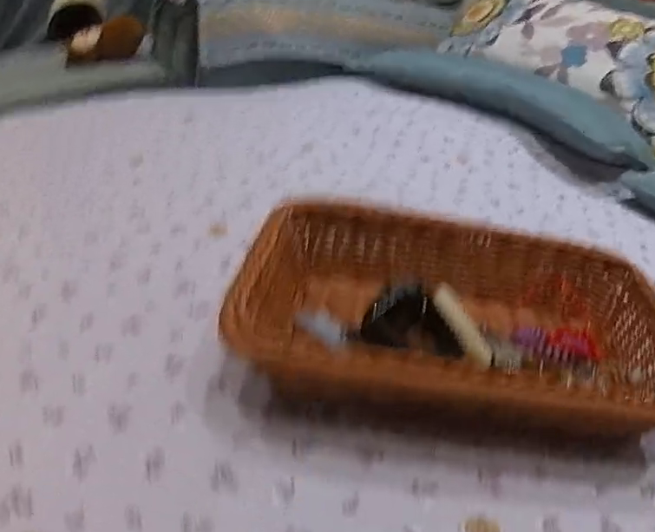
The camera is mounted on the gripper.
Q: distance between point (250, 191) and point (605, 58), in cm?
79.7
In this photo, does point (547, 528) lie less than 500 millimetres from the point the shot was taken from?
yes
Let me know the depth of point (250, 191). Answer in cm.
56.6
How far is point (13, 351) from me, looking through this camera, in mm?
305
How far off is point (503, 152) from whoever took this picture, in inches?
31.9
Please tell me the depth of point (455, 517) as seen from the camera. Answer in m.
0.237
